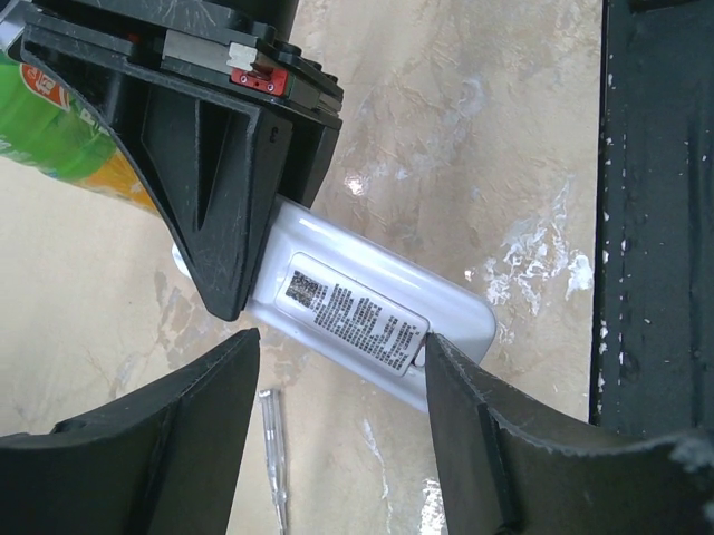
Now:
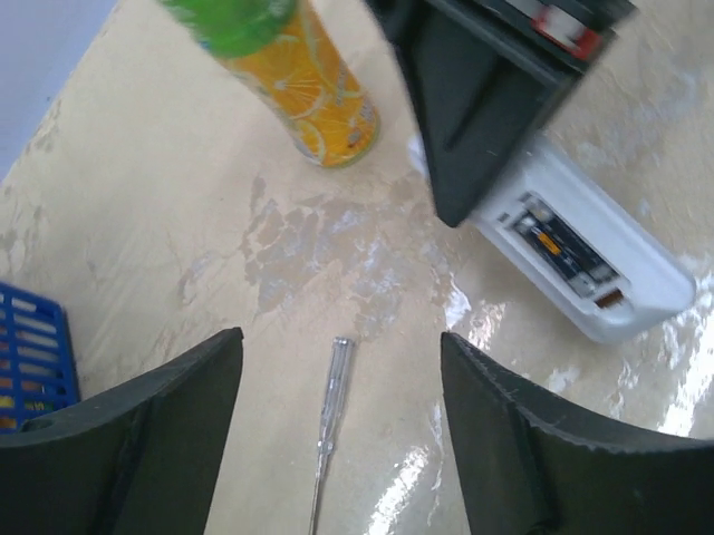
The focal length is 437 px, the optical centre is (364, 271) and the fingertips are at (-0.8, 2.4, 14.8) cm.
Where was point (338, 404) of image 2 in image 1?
[280, 452]
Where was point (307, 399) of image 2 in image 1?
[251, 457]
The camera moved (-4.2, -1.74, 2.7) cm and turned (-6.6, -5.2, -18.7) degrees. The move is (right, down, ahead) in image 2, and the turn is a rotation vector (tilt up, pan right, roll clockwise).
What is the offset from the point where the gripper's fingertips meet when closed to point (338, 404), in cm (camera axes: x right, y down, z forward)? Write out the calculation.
Match in image 1: (280, 452)
Lens distortion: small
Corrected for the turn = (280, 452) rotated by (6.6, 5.2, 18.7) degrees = (280, 366)
Parallax in x = 280 − 338 = -58 px
Pixels from centre = 280 − 364 = -84 px
Depth = (focal length × move right − pixels from centre × move ahead) ÷ parallax = (437 × (-4.2) − (-84) × 2.7) ÷ (-58) = (-1835.4 − (-226.8)) ÷ (-58) = -1608.6 ÷ (-58) = 27.7 cm
Right of the camera = (x − centre x) × depth ÷ focal length = (338 − 364) × 27.7 ÷ 437 = -1.6 cm
Down from the camera = (y − centre y) × depth ÷ focal length = (404 − 271) × 27.7 ÷ 437 = 8.4 cm
From the fingertips = (right, down, depth) − fingertips = (-1.6, 8.4, 27.7) − (-0.8, 2.4, 14.8) = (-0.8, 6.0, 12.9) cm
Between the fingers? no
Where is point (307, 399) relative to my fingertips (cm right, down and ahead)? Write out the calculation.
Match in image 1: (251, 457)
Lens distortion: small
Corrected for the turn = (251, 457) rotated by (6.6, 5.2, 18.7) degrees = (253, 361)
Parallax in x = 253 − 307 = -54 px
Pixels from centre = 253 − 364 = -111 px
Depth = (focal length × move right − pixels from centre × move ahead) ÷ parallax = (437 × (-4.2) − (-111) × 2.7) ÷ (-54) = (-1835.4 − (-299.7)) ÷ (-54) = -1535.7 ÷ (-54) = 28.4 cm
Right of the camera = (x − centre x) × depth ÷ focal length = (307 − 364) × 28.4 ÷ 437 = -3.7 cm
Down from the camera = (y − centre y) × depth ÷ focal length = (399 − 271) × 28.4 ÷ 437 = 8.3 cm
From the fingertips = (right, down, depth) − fingertips = (-3.7, 8.3, 28.4) − (-0.8, 2.4, 14.8) = (-2.9, 5.9, 13.6) cm
Between the fingers? no
